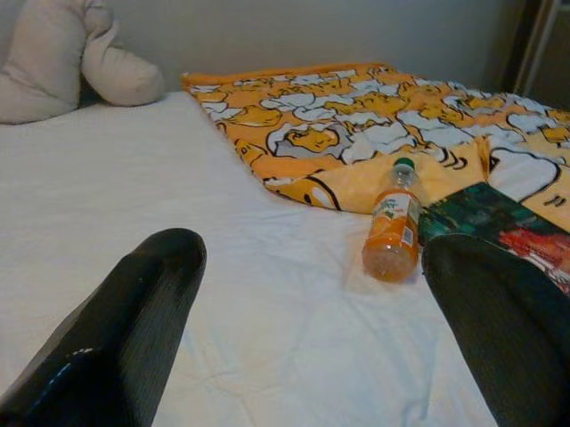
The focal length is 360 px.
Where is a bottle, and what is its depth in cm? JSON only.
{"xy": [394, 223], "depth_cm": 37.0}
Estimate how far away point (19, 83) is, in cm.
85.7
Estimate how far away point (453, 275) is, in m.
0.090
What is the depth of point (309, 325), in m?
0.331
